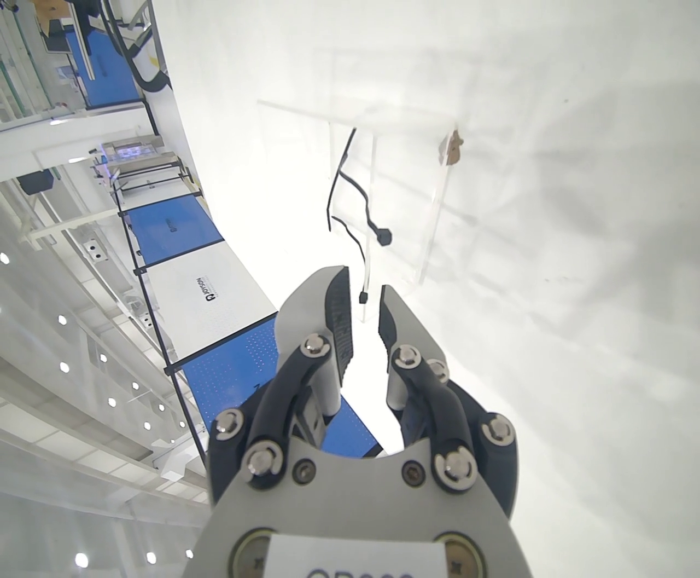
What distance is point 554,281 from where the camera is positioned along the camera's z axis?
0.316ft

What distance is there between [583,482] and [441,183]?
165 millimetres

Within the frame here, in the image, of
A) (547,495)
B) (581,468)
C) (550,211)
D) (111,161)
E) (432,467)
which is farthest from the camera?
(111,161)

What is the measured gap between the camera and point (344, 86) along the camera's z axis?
0.435ft

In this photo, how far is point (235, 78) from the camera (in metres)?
0.226

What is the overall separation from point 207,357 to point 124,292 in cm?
359.6

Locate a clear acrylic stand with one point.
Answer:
(406,165)

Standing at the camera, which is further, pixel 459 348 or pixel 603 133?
pixel 459 348

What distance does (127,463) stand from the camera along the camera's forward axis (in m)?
4.027

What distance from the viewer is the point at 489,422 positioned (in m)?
0.073

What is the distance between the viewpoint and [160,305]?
2.338 m

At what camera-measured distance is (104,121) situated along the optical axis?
3.173 metres

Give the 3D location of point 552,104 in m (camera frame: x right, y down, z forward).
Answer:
(0.058, -0.055, 0.072)

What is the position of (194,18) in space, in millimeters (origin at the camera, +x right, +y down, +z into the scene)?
(-160, -268, 235)

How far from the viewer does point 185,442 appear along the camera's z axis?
4594 mm

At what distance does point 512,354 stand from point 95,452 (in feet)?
19.543

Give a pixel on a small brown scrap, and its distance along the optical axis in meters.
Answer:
(451, 150), 0.105 meters

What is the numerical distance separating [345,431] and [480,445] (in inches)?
81.02

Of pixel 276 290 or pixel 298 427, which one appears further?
pixel 276 290
